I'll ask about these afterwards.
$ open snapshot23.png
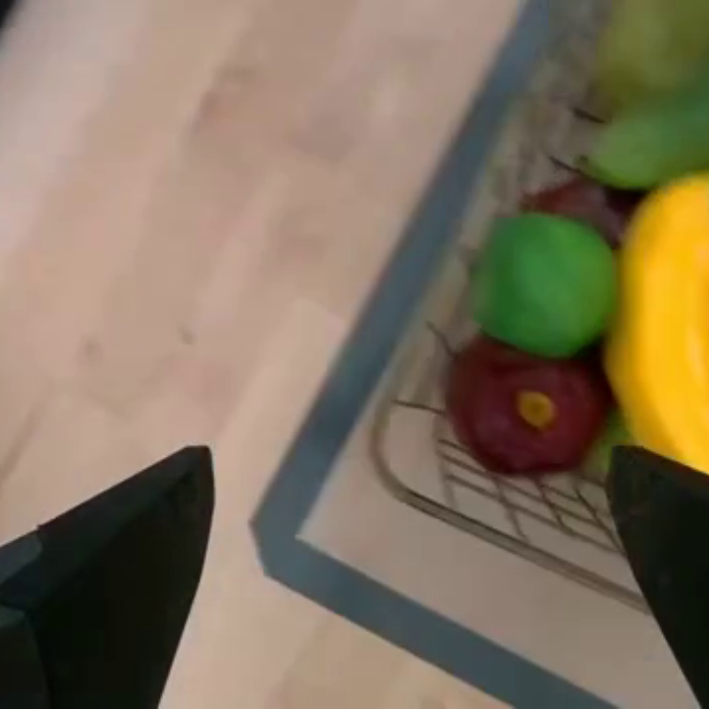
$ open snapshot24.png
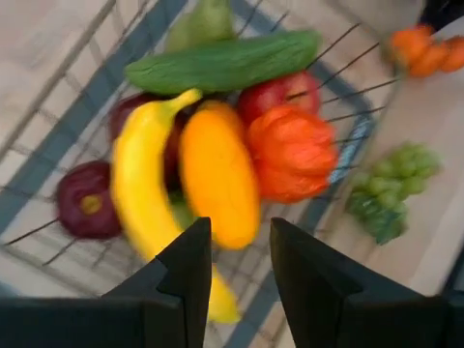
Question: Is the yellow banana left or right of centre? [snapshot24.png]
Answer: Left

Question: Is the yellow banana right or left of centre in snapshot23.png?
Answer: Right

